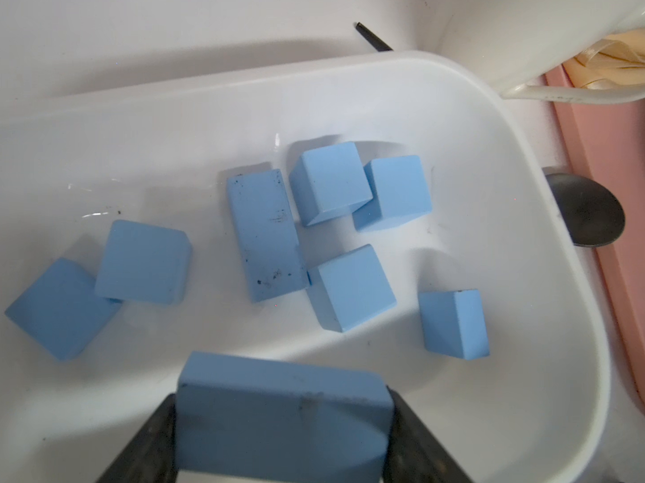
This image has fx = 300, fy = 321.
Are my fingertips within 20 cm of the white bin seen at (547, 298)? Yep.
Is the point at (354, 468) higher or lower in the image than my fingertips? Lower.
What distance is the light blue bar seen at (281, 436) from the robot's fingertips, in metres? About 0.011 m.
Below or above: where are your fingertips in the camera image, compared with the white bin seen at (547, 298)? Below.
